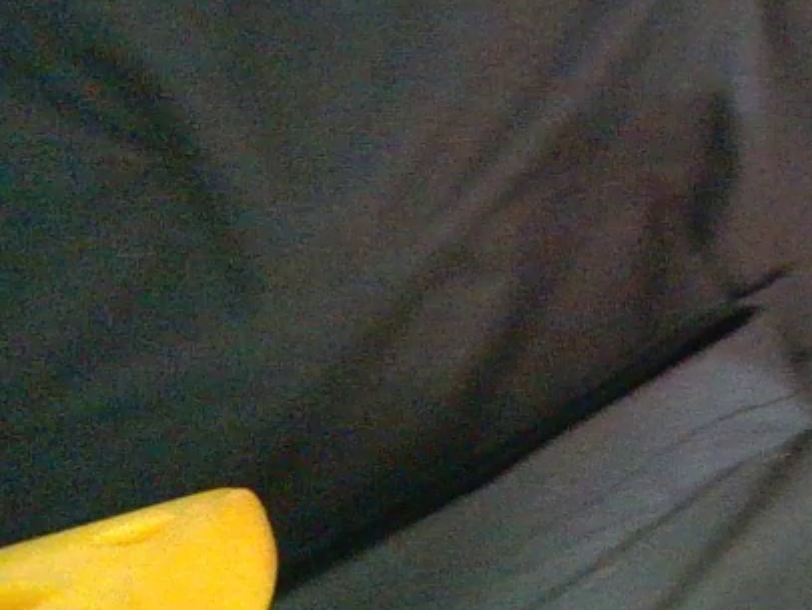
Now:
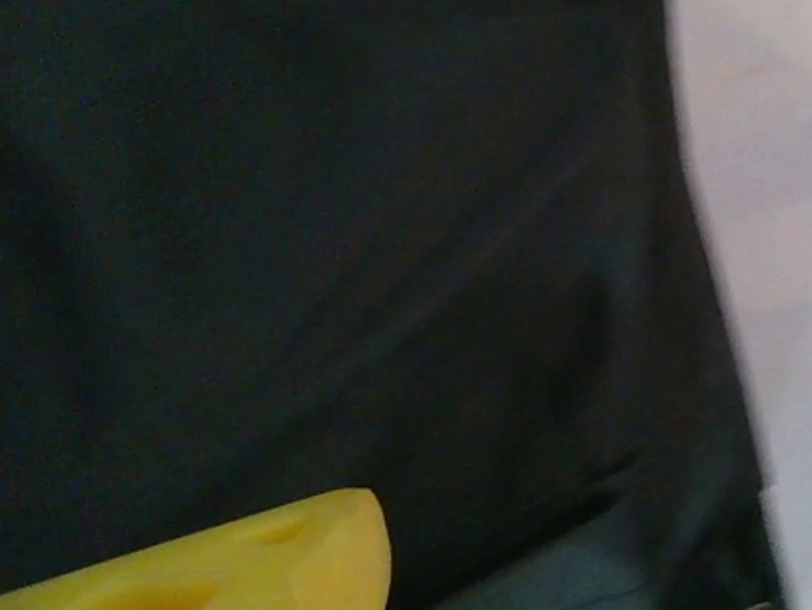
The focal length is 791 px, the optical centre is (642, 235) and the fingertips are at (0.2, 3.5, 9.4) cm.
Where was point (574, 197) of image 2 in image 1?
[674, 12]
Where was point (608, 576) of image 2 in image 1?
[759, 386]
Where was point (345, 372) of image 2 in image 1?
[463, 220]
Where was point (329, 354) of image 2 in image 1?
[443, 205]
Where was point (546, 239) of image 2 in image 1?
[651, 61]
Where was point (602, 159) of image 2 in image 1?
out of view
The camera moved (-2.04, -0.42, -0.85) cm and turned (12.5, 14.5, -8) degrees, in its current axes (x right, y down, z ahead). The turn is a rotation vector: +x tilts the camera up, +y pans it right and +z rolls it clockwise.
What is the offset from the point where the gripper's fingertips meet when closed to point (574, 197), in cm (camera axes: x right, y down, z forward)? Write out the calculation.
Match in image 1: (674, 12)
Lens distortion: small
With the camera's turn undone = (674, 12) rotated by (-12.5, -14.5, 8) degrees = (492, 181)
Parallax in x = 492 − 574 = -82 px
Pixels from centre = 492 − 642 = -150 px
Depth = (focal length × move right − pixels from centre × move ahead) ÷ parallax = (791 × (-2.04) − (-150) × (-0.85)) ÷ (-82) = (-1613.64 − 127.5) ÷ (-82) = -1741.14 ÷ (-82) = 21.2 cm
Right of the camera = (x − centre x) × depth ÷ focal length = (574 − 642) × 21.2 ÷ 791 = -1.8 cm
Down from the camera = (y − centre y) × depth ÷ focal length = (197 − 235) × 21.2 ÷ 791 = -1.0 cm
From the fingertips = (right, down, depth) − fingertips = (-1.8, -1.0, 21.2) − (0.2, 3.5, 9.4) = (-2.0, -4.5, 11.8) cm
Would the fingertips close on that exact spot? no
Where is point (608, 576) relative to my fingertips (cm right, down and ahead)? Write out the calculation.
Match in image 1: (759, 386)
Lens distortion: small
With the camera's turn undone = (759, 386) rotated by (-12.5, -14.5, 8) degrees = (522, 577)
Parallax in x = 522 − 608 = -86 px
Pixels from centre = 522 − 642 = -120 px
Depth = (focal length × move right − pixels from centre × move ahead) ÷ parallax = (791 × (-2.04) − (-120) × (-0.85)) ÷ (-86) = (-1613.64 − 102) ÷ (-86) = -1715.64 ÷ (-86) = 19.9 cm
Right of the camera = (x − centre x) × depth ÷ focal length = (608 − 642) × 19.9 ÷ 791 = -0.9 cm
Down from the camera = (y − centre y) × depth ÷ focal length = (576 − 235) × 19.9 ÷ 791 = 8.6 cm
From the fingertips = (right, down, depth) − fingertips = (-0.9, 8.6, 19.9) − (0.2, 3.5, 9.4) = (-1.1, 5.1, 10.5) cm
Would the fingertips close on that exact spot? no
